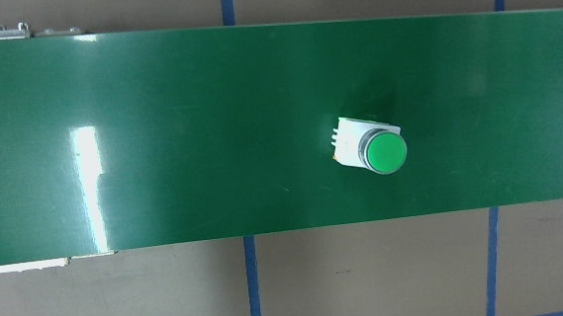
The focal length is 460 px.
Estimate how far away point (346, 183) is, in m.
0.35
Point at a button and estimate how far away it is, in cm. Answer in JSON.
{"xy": [374, 144], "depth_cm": 29.9}
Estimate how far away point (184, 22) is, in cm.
37.2
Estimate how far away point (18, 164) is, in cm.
31.0
